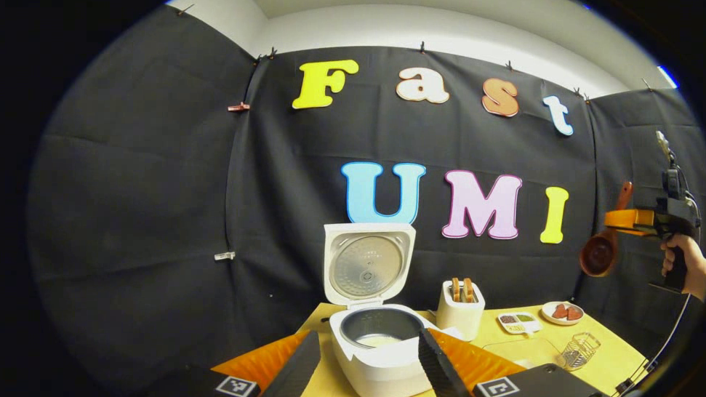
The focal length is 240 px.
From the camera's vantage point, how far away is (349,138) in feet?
3.07

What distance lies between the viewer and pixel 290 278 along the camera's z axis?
921mm

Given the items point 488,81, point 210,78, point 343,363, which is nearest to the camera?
point 343,363

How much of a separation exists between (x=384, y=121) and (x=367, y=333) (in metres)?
0.89

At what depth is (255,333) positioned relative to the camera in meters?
0.89

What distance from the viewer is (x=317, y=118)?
0.95 metres

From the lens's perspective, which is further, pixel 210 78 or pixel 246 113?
pixel 246 113

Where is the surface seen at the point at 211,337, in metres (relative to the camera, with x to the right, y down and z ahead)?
(-0.613, 0.617, 0.671)

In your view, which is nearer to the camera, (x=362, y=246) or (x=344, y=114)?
(x=362, y=246)

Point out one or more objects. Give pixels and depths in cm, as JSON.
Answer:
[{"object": "rice cooker", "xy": [376, 354], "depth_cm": 32.4}]

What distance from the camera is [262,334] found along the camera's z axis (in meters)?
0.89

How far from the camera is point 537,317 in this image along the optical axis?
57.8cm

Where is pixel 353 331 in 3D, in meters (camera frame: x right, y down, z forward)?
(-0.005, 0.378, 0.501)

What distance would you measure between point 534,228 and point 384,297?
2.533 ft

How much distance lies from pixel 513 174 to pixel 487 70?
65.4 centimetres

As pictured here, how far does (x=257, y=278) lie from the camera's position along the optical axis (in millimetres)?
921

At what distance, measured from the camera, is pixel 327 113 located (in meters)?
0.95

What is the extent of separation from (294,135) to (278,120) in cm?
13.0
